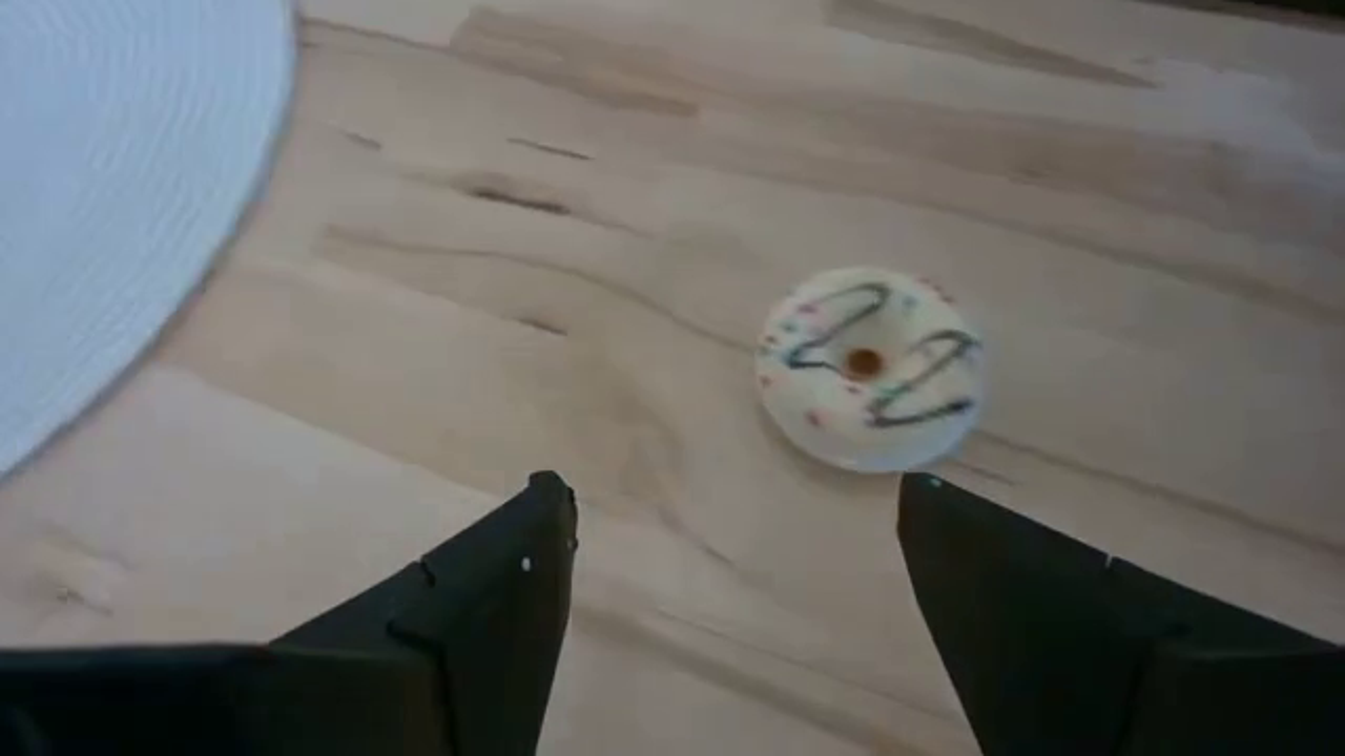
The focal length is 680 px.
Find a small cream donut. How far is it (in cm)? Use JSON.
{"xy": [871, 393], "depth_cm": 14.1}
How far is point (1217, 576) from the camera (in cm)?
13.5
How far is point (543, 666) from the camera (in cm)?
8.7
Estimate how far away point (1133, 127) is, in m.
0.189
